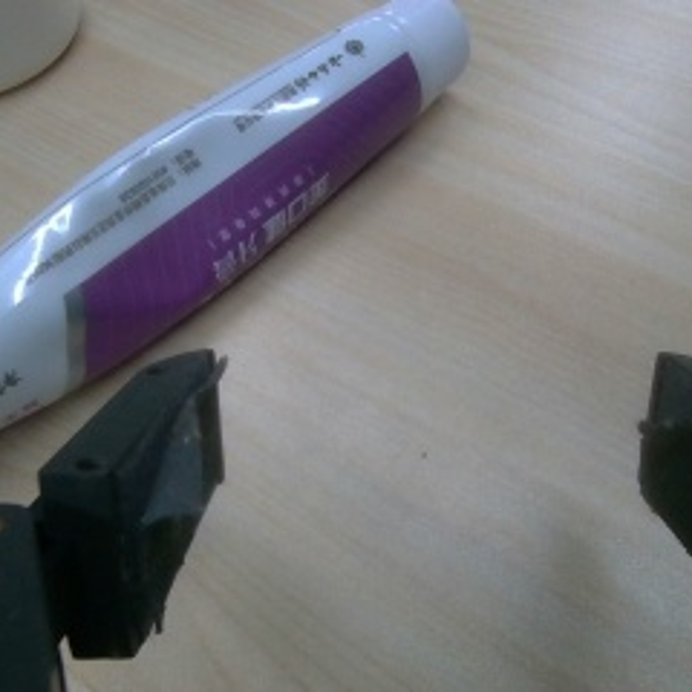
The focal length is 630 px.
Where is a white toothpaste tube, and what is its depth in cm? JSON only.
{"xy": [165, 223], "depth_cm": 13.3}
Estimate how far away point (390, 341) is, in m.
0.146
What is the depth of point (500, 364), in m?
0.143
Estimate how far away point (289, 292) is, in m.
0.154
